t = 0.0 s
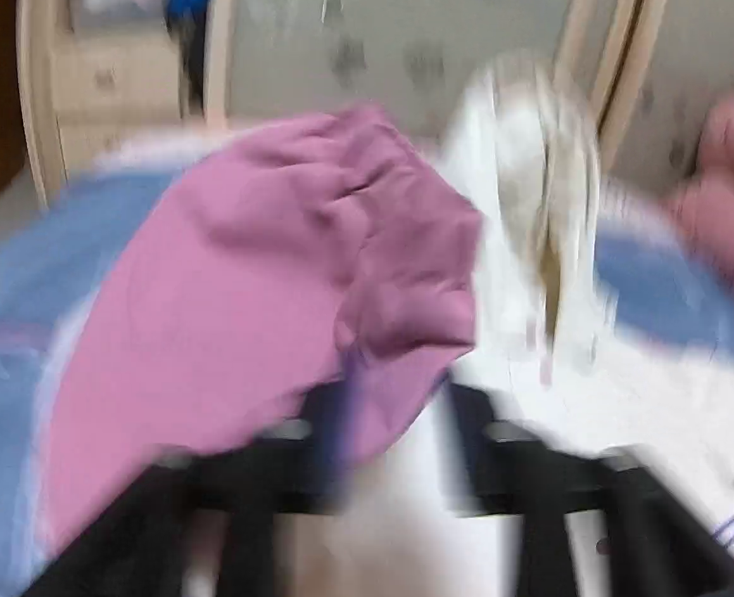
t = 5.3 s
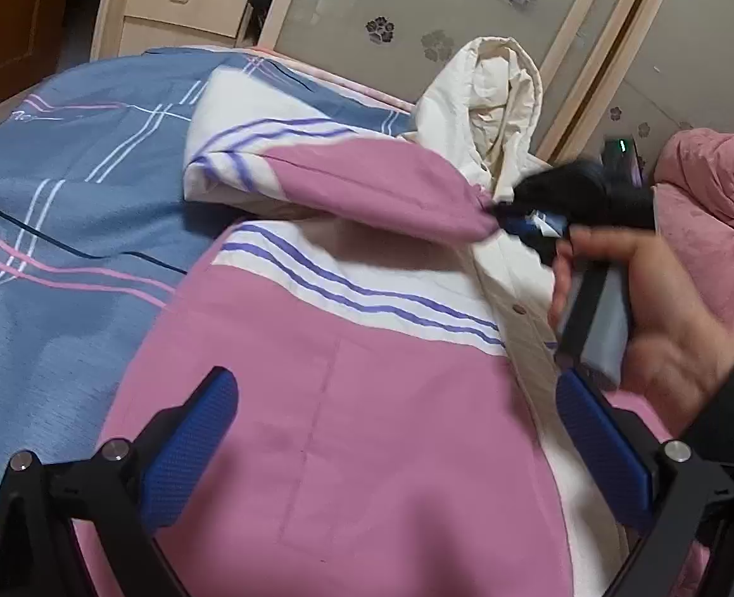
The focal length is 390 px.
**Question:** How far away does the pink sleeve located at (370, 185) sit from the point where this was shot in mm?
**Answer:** It's 280 millimetres away.

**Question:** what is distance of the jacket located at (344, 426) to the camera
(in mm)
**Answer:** I'd say 201 millimetres.

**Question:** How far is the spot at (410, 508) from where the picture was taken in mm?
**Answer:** The camera is 179 millimetres from the spot at (410, 508).

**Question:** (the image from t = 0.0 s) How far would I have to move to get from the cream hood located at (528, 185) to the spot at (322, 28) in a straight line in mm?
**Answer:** That's roughly 565 millimetres.

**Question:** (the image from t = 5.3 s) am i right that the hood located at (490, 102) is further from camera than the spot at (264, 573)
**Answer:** yes

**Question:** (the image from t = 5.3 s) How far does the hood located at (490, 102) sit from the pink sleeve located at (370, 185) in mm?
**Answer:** I get 445 millimetres.

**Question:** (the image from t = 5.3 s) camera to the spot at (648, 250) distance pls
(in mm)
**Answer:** Roughly 188 millimetres from the viewpoint.

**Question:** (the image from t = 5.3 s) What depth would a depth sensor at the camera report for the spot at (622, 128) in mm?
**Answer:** It's roughly 1006 millimetres from the lens.

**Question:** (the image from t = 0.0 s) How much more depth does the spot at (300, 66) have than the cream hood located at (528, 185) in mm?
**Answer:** It's 295 millimetres farther away.

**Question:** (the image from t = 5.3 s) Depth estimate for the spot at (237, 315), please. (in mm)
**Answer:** Estimated at 213 millimetres.

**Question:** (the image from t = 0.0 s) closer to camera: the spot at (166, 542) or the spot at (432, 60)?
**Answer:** The spot at (166, 542) is nearer.

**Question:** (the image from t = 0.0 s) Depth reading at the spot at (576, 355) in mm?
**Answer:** That's 365 millimetres.

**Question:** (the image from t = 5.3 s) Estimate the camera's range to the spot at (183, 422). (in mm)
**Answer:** Its depth is about 87 millimetres.

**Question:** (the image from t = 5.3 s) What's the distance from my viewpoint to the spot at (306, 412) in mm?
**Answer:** I'd say 196 millimetres.

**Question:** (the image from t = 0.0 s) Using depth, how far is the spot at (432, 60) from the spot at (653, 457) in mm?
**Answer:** I get 813 millimetres.

